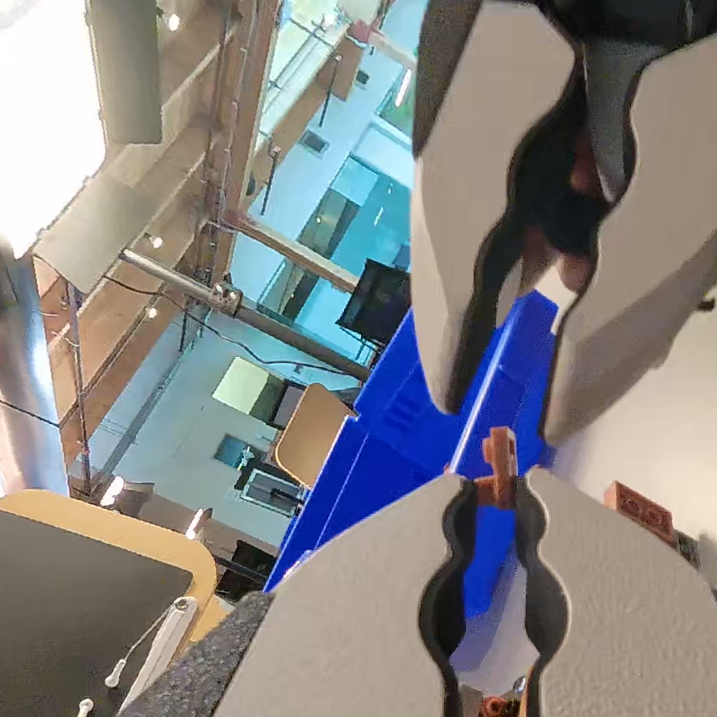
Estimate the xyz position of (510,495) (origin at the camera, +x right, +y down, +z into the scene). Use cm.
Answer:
(2.9, 2.6, 12.6)

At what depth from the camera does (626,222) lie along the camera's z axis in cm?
14.1

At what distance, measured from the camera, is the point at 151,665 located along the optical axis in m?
0.633

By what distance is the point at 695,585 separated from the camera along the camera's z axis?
0.084 meters

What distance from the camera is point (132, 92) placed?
1.022 meters

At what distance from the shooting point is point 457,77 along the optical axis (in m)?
0.172

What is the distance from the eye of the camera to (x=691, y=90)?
0.148 m

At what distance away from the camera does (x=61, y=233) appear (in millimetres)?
1005

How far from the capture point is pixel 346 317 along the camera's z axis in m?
3.716

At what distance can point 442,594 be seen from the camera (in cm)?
9.4

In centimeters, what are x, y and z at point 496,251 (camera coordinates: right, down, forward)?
(3.2, -2.2, 15.6)

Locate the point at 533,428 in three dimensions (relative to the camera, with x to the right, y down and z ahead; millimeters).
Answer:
(106, 42, 402)
